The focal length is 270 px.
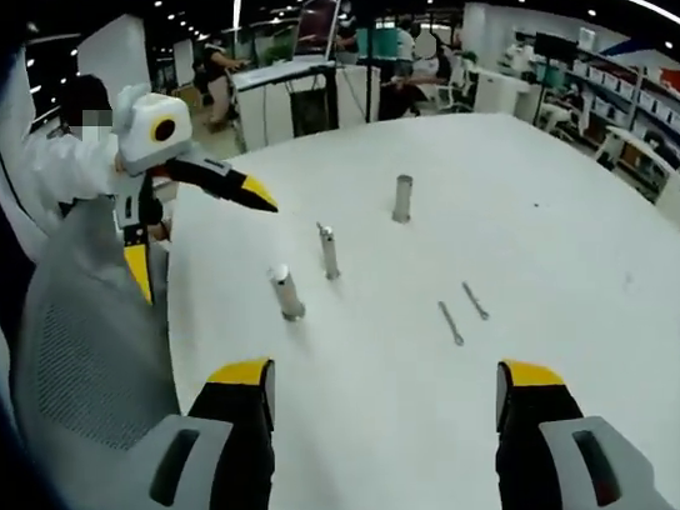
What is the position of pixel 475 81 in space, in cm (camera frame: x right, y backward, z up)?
(169.1, -255.8, 226.5)

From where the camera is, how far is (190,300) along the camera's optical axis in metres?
0.282

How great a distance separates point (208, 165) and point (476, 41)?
589.3 cm

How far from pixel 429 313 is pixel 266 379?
201 millimetres

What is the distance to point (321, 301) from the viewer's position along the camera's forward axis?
0.895ft

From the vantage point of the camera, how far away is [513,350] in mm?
209

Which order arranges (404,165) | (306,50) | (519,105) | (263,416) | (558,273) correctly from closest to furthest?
(263,416) < (558,273) < (404,165) < (306,50) < (519,105)

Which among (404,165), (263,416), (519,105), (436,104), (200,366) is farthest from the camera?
(519,105)

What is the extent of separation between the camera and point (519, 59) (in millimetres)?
2658

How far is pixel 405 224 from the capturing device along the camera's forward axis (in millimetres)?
351

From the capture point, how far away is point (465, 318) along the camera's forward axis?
0.243m

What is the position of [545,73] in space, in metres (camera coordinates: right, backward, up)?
(2.722, -2.125, 2.521)

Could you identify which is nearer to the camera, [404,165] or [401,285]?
[401,285]

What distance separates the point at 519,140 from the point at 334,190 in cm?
61.0

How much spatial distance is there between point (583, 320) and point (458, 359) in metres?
0.182

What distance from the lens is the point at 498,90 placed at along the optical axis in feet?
7.682

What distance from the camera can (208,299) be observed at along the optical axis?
28.3 centimetres

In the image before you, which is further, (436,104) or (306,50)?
(436,104)

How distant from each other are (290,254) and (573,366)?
1.169 ft

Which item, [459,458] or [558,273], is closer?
[459,458]

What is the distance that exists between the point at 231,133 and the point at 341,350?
141.25 inches

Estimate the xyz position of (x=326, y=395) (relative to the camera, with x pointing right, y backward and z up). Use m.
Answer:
(-0.014, -0.204, -0.120)

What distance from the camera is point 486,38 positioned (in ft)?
10.765
